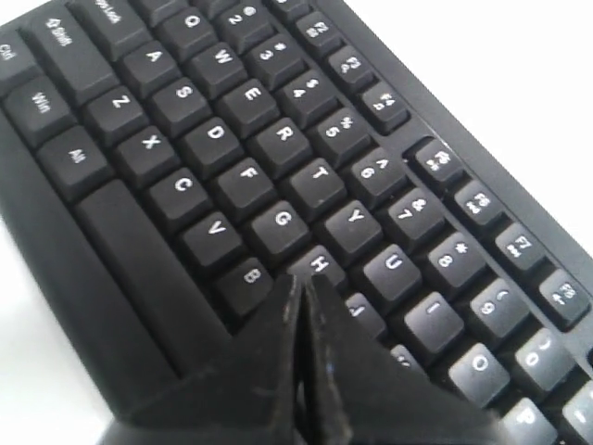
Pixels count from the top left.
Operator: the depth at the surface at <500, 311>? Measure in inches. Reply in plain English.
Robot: Relative to the camera, the surface at <500, 311> sits at a depth of 5.4 in.
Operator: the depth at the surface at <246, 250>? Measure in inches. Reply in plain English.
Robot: The photo places the surface at <246, 250> at a depth of 5.6 in.
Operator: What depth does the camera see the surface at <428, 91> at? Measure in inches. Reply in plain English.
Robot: The surface at <428, 91> has a depth from the camera of 6.5 in.
